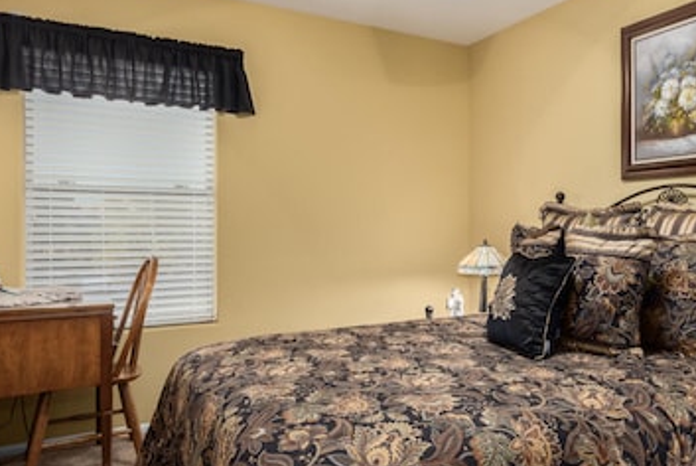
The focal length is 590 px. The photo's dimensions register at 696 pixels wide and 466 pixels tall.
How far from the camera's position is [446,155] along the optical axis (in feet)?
14.7

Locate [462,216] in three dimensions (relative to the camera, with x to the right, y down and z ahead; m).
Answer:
(0.92, -0.13, 4.54)

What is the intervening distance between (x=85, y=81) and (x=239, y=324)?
1.63 metres

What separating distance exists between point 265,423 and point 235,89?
8.79 feet

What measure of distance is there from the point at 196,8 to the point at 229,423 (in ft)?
9.54

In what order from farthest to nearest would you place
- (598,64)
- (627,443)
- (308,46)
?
(308,46), (598,64), (627,443)

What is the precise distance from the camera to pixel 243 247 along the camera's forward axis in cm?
391

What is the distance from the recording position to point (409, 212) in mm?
4378

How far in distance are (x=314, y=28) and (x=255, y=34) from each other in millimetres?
410

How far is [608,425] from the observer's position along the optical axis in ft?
4.82

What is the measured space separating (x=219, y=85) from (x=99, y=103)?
0.65 m

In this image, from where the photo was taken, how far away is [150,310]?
12.2 feet

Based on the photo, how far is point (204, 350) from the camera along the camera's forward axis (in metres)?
2.47

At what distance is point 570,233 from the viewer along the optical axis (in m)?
2.51

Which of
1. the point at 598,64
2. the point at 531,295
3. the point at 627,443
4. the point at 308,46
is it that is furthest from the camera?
the point at 308,46

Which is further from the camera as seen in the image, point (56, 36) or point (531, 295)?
point (56, 36)

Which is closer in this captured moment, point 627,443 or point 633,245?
point 627,443

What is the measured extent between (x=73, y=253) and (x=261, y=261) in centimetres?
102

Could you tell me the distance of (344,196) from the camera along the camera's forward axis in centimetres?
418

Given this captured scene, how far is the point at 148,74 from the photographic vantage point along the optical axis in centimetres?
364

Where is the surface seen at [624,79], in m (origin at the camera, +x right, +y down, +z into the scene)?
(1.53, -0.85, 3.05)

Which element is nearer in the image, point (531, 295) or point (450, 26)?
point (531, 295)

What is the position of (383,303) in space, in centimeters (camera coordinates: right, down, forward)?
(28, 51, 430)
